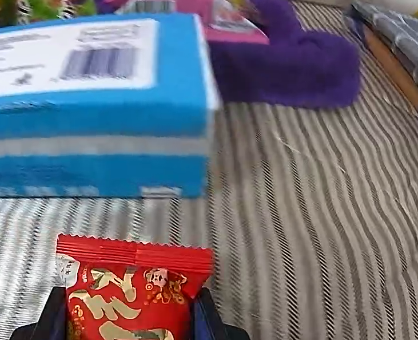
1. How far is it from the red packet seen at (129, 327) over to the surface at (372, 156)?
It comes to 7.0 inches.
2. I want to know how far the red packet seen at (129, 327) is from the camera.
I'd say 3.6 inches.
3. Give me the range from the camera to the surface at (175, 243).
Looks like 5.9 inches.
